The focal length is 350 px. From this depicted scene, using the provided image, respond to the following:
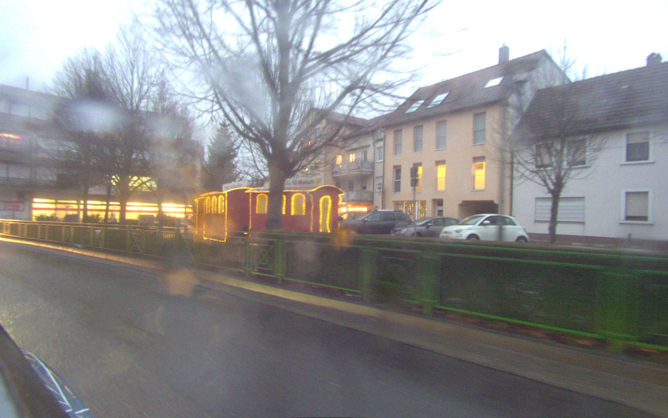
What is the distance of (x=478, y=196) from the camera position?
2309 cm

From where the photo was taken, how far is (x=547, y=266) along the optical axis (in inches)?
153

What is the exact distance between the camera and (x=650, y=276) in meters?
3.37

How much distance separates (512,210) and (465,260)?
19.7 metres

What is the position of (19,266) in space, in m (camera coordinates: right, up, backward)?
(-8.46, -1.56, -9.50)

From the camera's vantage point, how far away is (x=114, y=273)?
27.5ft

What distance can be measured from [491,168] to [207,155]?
61.2 feet

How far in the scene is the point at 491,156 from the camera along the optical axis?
22.6 meters

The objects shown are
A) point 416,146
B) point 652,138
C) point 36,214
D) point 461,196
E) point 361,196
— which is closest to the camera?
point 652,138

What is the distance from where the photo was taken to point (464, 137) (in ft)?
78.7

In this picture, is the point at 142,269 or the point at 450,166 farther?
the point at 450,166

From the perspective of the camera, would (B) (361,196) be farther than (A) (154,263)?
Yes

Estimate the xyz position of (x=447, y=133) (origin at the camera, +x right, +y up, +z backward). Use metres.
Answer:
(8.52, 5.19, -24.92)

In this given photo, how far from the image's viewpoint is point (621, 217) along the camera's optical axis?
58.1ft

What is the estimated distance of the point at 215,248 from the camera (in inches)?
349

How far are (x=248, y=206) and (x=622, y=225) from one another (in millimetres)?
18597

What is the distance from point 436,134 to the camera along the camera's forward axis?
2592 cm

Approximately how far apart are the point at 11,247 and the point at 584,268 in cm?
1940

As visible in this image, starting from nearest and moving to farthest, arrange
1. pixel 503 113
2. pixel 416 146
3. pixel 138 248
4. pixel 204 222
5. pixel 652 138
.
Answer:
pixel 503 113 → pixel 138 248 → pixel 204 222 → pixel 652 138 → pixel 416 146

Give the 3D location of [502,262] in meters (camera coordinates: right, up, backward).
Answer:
(2.10, -0.65, -4.21)

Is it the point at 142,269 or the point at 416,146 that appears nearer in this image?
the point at 142,269

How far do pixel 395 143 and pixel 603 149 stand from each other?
1406cm

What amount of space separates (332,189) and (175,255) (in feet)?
17.7
